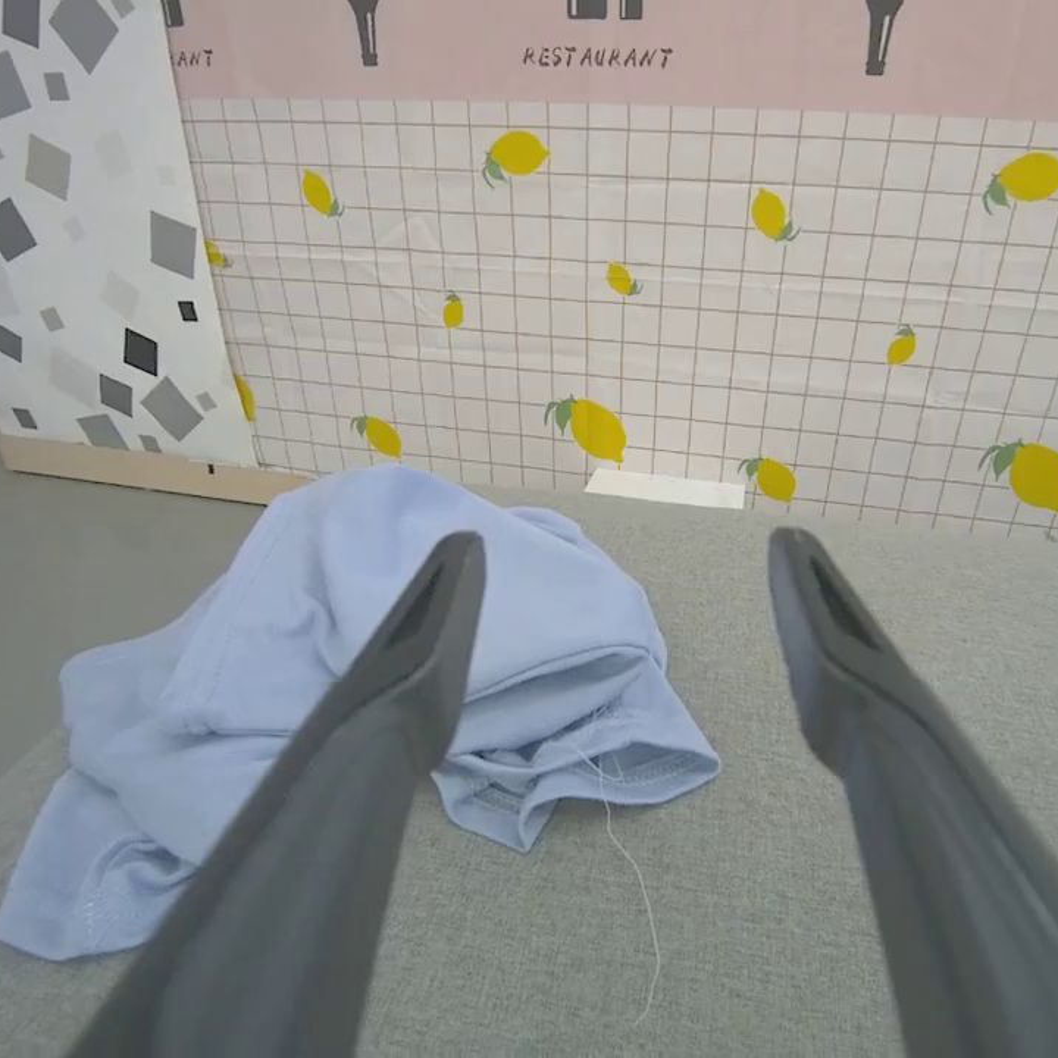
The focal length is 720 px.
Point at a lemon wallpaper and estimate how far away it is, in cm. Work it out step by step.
Pixel: (819, 306)
Edge pixels: (677, 475), (704, 107)
Size in the image = √((704 - 677)² + (475 - 107)²) = 369 px
Real size ≈ 46.8 cm
Depth = focal length × real size / size in the image = 720 × 46.8 / 369 = 91.3 cm
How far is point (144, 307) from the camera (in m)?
1.103
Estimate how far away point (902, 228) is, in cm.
83.4
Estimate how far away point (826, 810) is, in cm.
26.9
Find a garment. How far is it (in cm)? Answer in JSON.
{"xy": [193, 700], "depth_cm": 26.8}
